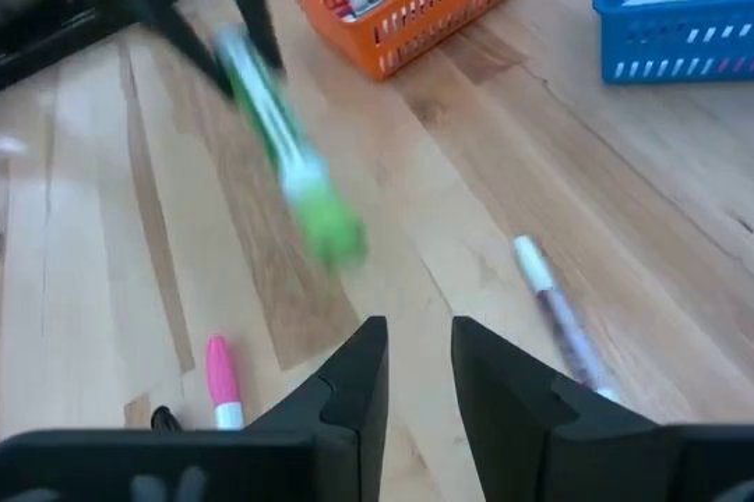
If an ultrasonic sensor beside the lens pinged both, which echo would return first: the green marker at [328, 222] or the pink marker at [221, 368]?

the green marker

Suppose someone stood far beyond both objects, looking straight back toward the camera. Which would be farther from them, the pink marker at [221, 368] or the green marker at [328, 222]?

the green marker

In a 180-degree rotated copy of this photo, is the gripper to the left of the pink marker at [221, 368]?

yes

